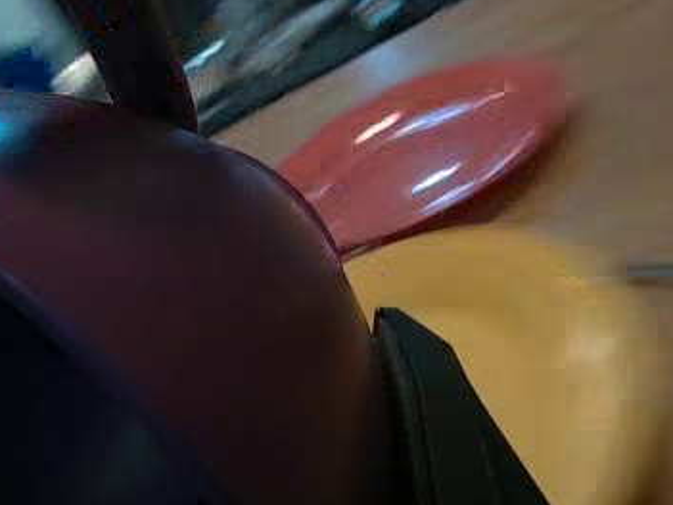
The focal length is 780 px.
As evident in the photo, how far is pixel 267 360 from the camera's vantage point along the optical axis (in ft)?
0.217

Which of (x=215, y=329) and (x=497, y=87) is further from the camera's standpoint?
(x=497, y=87)

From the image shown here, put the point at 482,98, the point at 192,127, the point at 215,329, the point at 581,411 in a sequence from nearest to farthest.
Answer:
1. the point at 215,329
2. the point at 192,127
3. the point at 581,411
4. the point at 482,98

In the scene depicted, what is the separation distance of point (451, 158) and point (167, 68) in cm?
34.9

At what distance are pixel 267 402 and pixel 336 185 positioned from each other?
0.435 meters

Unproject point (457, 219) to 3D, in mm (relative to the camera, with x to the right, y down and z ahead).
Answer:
(58, -16, 390)

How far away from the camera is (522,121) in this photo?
0.435 m

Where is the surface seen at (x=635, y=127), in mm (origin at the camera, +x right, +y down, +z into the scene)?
(142, -60, 388)

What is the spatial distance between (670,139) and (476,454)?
32.9cm

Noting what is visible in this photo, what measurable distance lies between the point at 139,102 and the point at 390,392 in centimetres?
5.1

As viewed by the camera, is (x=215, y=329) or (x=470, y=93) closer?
(x=215, y=329)

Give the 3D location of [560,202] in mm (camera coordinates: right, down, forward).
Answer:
(100, -23, 363)

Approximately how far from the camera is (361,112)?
21.64 inches

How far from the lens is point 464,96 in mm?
494

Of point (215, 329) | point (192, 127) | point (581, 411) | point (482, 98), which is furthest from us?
point (482, 98)

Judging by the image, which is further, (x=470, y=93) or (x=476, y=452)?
(x=470, y=93)

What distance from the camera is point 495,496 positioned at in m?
0.073

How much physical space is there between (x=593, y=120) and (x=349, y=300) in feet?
1.169

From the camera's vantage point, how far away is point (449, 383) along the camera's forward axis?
8.4cm

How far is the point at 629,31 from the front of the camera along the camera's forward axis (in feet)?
1.561

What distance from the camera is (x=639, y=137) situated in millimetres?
380

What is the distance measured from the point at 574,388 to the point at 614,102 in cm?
22.6

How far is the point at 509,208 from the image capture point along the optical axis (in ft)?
1.231
